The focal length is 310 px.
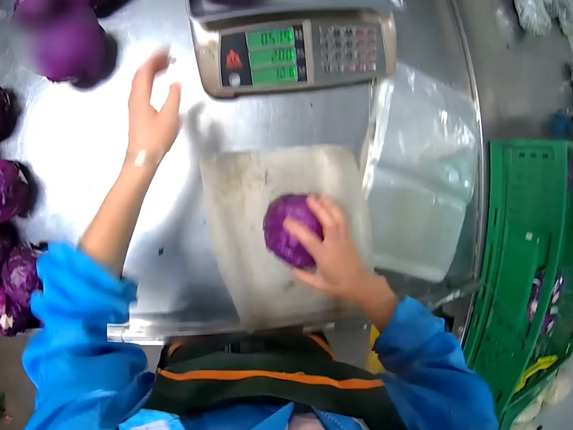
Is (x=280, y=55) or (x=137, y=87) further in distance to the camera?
(x=280, y=55)

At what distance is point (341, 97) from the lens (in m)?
0.506

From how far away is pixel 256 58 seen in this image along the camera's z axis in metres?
0.420

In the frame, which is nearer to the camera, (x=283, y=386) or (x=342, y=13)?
(x=283, y=386)

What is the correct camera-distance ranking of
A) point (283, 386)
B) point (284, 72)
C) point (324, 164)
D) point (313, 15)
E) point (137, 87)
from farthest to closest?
point (324, 164) > point (284, 72) > point (313, 15) > point (137, 87) > point (283, 386)

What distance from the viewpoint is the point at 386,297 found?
398 mm

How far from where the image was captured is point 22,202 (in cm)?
39.9

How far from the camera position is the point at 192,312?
0.520 m

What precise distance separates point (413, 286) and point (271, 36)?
54.6 cm

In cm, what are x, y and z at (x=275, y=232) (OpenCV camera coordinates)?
(-1.5, 2.5, 43.7)

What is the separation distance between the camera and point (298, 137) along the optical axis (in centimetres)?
51.1

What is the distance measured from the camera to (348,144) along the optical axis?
0.535 meters

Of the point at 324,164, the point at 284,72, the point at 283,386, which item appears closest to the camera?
the point at 283,386

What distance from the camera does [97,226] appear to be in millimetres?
261

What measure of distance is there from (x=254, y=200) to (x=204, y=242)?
0.114m

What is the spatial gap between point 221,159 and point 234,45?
0.183 metres

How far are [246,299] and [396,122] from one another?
1.376 ft

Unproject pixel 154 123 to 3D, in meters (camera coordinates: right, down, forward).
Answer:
(-0.132, -0.094, 0.279)

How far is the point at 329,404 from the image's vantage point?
234mm

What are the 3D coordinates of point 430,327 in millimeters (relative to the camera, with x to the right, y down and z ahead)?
(205, 154, 369)

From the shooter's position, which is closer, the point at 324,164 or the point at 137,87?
the point at 137,87

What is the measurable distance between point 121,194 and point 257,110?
0.286 metres

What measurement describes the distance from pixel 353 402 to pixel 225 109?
17.43 inches
